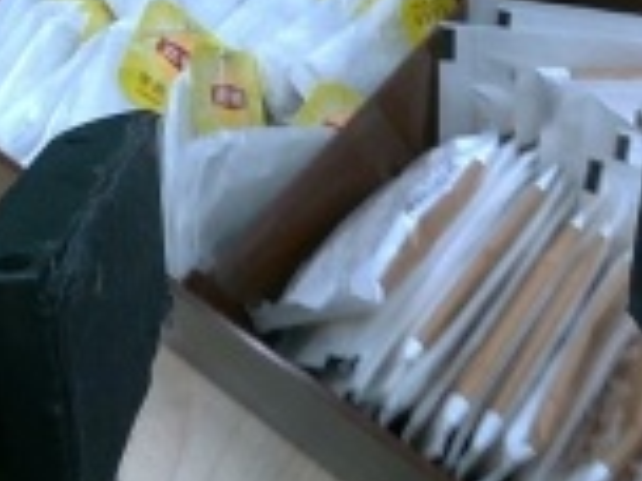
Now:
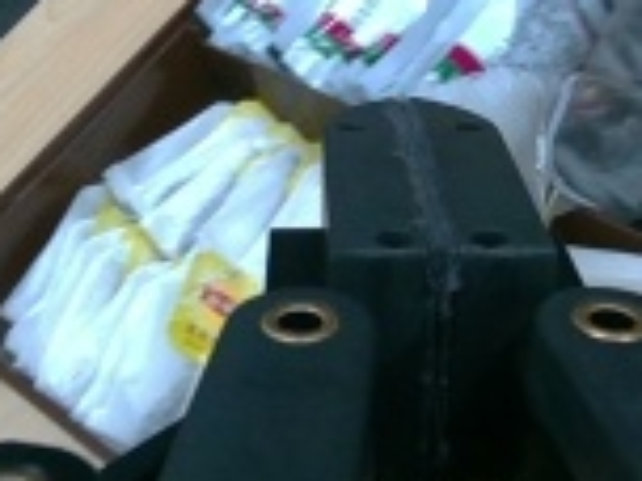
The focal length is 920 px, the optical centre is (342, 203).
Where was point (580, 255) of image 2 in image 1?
[603, 17]
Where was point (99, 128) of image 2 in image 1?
out of view
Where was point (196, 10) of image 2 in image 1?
out of view
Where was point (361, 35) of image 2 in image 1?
out of view
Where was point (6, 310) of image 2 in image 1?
out of view
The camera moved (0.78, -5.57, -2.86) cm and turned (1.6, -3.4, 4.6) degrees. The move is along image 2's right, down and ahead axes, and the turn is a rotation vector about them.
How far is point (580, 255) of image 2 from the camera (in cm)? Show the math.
Same point in image 1: (603, 17)
Lens distortion: small
With the camera's turn undone = (603, 17) rotated by (-1.6, 3.4, -4.6) degrees = (646, 18)
Shift in y = 18 - 255 = -237 px
Pixels from centre = 18 - 203 = -185 px
Depth = (focal length * move down - pixels from centre * move ahead) / shift = (920 * (-5.57) - (-185) * (-2.86)) / (-237) = (-5124.4 - 529.1) / (-237) = -5653.5 / (-237) = 23.9 cm
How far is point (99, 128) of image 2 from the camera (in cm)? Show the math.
Same point in image 1: out of view, so can't triangulate
Estimated depth ≈ 30.3 cm
